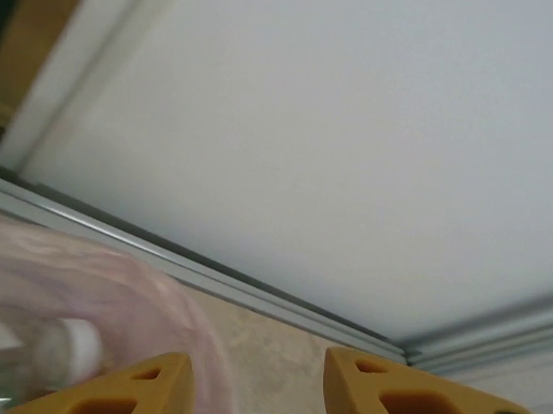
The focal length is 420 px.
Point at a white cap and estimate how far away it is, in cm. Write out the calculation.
Pixel: (68, 351)
Edges: (34, 354), (102, 354)
Size in pixels = 102 - 34 = 68 px
Real size ≈ 3.6 cm
Distance from the camera = focal length · real size / size in pixels = 420 · 3.6 / 68 = 22.2 cm
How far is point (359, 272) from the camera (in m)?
0.80
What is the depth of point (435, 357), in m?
0.99
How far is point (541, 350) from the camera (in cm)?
84.0
